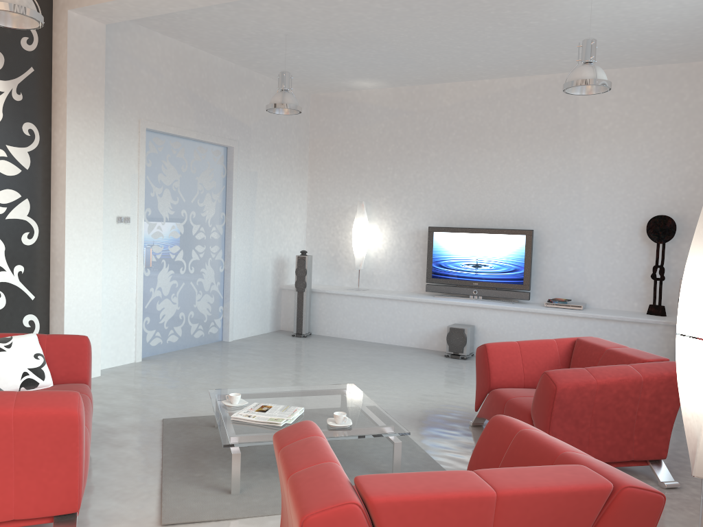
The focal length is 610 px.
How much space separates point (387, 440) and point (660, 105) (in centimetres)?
524

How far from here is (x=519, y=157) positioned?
7.75 meters

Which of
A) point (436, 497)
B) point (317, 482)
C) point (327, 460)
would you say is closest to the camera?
point (436, 497)

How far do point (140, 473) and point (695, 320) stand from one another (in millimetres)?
3084

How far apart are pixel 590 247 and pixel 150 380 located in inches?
206

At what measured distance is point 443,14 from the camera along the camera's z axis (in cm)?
561

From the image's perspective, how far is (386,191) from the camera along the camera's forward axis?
863cm

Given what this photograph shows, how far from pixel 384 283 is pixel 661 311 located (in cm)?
355

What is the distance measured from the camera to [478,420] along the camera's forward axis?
467 centimetres

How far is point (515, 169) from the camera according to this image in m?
7.77

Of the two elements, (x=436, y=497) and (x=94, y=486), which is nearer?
(x=436, y=497)

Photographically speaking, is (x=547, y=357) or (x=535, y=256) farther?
(x=535, y=256)

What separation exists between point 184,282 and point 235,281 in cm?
83

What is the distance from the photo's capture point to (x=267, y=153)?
327 inches

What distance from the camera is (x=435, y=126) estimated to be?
8.26 m

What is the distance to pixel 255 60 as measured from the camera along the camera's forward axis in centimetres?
742

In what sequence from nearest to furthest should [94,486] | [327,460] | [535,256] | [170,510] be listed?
1. [327,460]
2. [170,510]
3. [94,486]
4. [535,256]

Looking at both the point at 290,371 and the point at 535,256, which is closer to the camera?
the point at 290,371

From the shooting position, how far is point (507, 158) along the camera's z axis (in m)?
7.82

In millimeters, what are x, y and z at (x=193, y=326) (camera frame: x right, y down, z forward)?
(-1902, 758, 7349)

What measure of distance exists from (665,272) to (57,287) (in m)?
6.45

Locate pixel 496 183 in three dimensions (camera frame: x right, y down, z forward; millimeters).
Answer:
(1882, -1037, 7893)

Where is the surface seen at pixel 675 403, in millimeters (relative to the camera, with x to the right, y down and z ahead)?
(1986, 855, 3727)
